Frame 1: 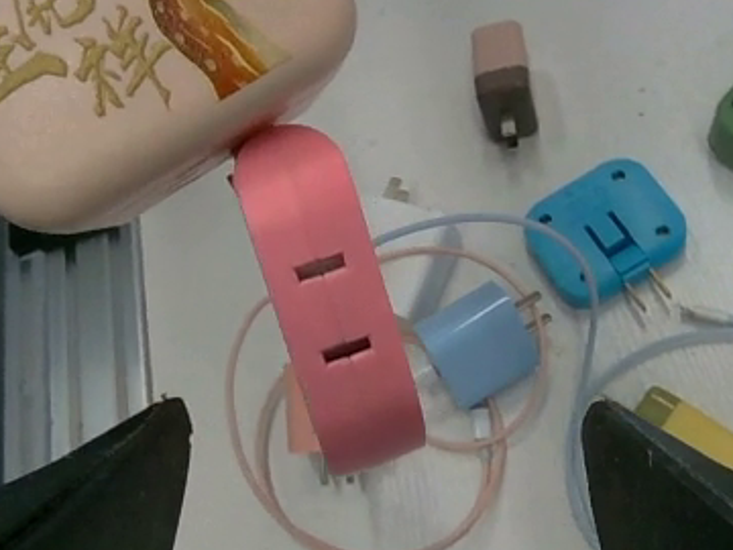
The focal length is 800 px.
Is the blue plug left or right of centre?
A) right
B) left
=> A
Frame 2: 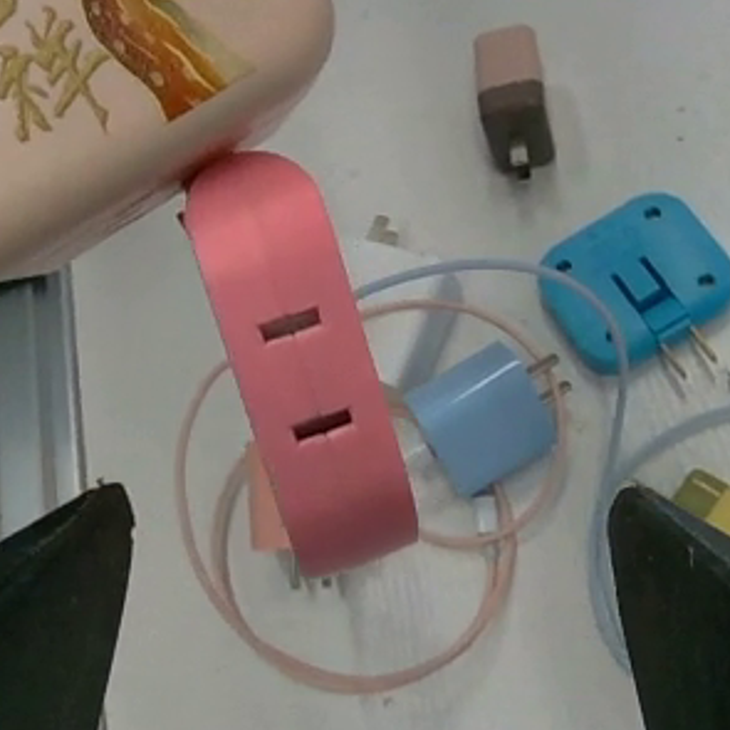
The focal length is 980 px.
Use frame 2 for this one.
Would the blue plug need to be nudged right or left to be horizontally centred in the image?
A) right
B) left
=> B
